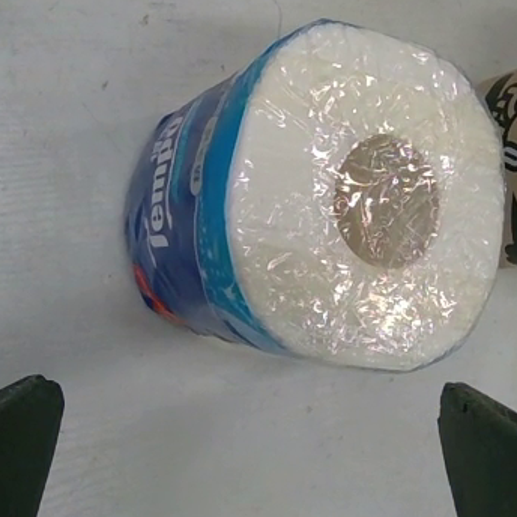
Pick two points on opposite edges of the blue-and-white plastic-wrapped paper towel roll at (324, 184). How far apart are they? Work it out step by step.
Actual span ~ 9.9 cm
Endpoints: (282, 353), (363, 29)
Span in pixels = sqrt((363 - 282)**2 + (353 - 29)**2) = 334 px
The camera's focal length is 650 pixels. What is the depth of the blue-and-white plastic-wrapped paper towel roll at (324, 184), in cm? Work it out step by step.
Distance from the camera = focal length * actual span / span in pixels = 650 * 9.9 / 334 = 19.3 cm
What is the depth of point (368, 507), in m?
0.34
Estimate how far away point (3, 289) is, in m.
0.25
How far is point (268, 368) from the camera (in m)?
0.31
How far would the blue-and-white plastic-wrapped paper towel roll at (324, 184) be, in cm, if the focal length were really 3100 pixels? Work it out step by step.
Distance from the camera = focal length * actual span / span in pixels = 3100 * 9.9 / 334 = 91.9 cm
